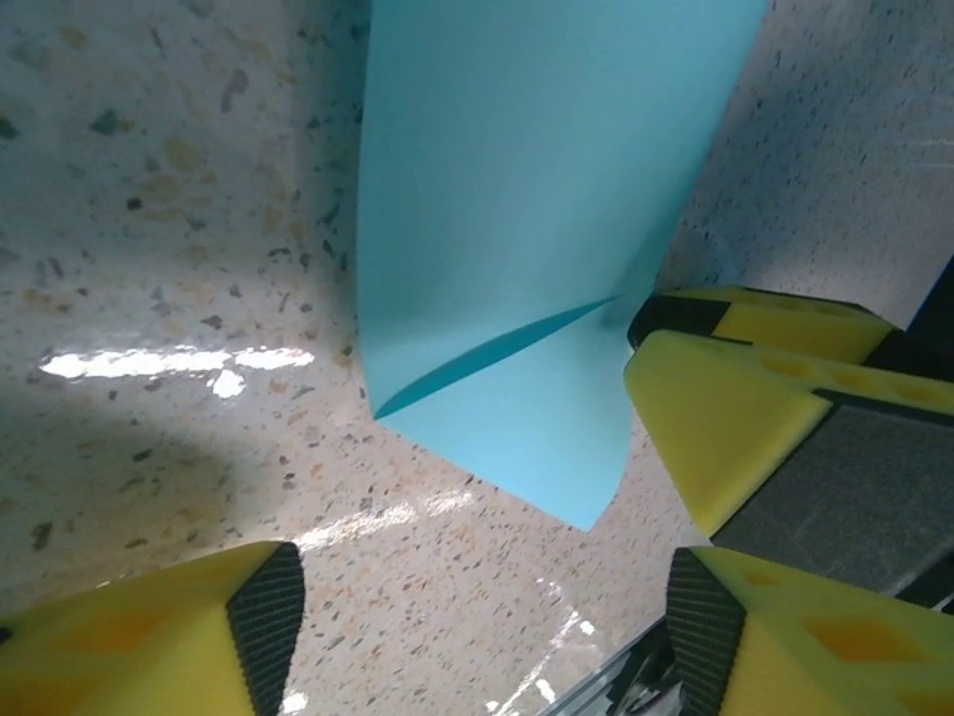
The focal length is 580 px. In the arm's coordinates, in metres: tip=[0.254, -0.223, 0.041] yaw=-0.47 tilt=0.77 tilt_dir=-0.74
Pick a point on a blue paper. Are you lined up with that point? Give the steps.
Blue paper: pixel (534, 142)
Spot straight below the gripper: (369, 459)
Error right in the image ≈ 0.041 m
Error up in the image ≈ 0.051 m
Image right, in the arm's axes = (cos(yaw), sin(yaw)) = (cos(-0.47), sin(-0.47)) = (0.892, -0.453)
Image up, in the arm's axes = (-sin(yaw), cos(yaw)) = (0.453, 0.892)
Move = error right × image right + error up × image up = 0.041 × (0.892, -0.453) + 0.051 × (0.453, 0.892) = (0.060, 0.027) m
Target = tip + move = (0.254, -0.223) + (0.060, 0.027) = (0.314, -0.196) m
Distance to move = √(0.060² + 0.027²) = 0.066 m
Lined up (within 0.02 m)? 0.066 ≥ 0.02, so no
